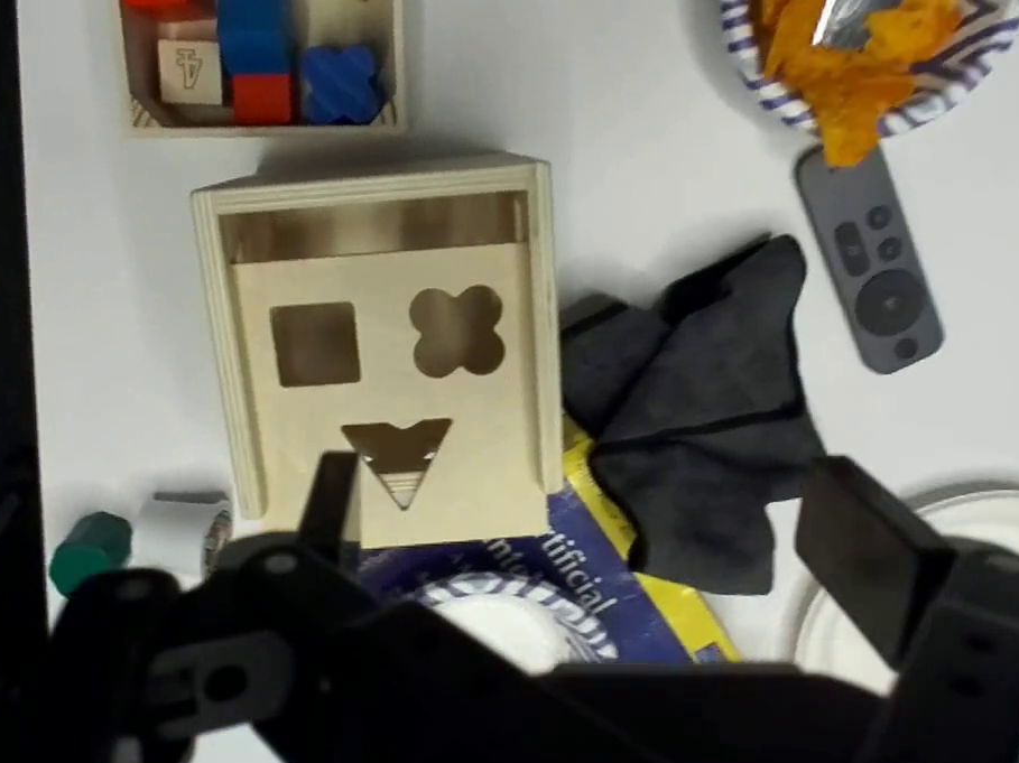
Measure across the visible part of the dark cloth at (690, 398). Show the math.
True size ≈ 17.4 cm
Edges: (679, 279), (709, 592)
Size in pixels = √((709 − 679)² + (592 − 279)²) = 314 px
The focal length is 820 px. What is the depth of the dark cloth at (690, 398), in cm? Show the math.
Depth = focal length × true size / size in pixels = 820 × 17.4 / 314 = 45.4 cm
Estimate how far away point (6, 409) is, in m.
1.24
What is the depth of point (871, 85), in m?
0.40
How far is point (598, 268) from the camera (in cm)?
46.4
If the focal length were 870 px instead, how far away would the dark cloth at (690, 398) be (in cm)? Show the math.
Depth = focal length × true size / size in pixels = 870 × 17.4 / 314 = 48.2 cm
